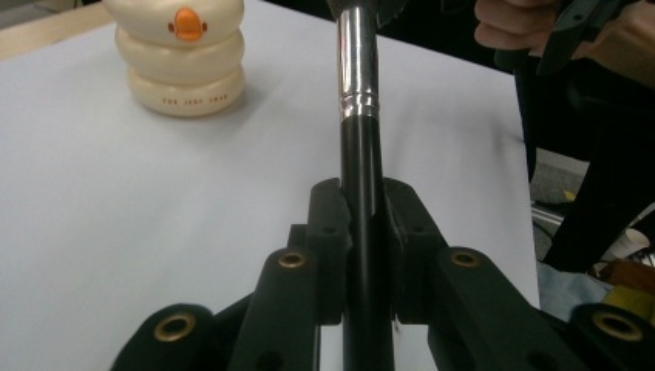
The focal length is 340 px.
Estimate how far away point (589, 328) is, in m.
0.047
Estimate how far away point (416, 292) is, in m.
0.067
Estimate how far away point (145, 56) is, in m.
0.253
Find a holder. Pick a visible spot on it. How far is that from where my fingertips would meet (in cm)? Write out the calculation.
Where the fingertips would meet: at (356, 208), depth ~ 11.4 cm
Holder: at (181, 53), depth ~ 25.4 cm
Forward = object depth - fingertip depth = 25.4 - 11.4 = 14.0 cm
Right of the fingertips ~ -12.1 cm
Down from the fingertips ~ -10.8 cm
Total distance = sqrt(forward**2 + right**2 + down**2) = sqrt(14.0**2 + (-12.1)**2 + (-10.8)**2) = 21.4 cm
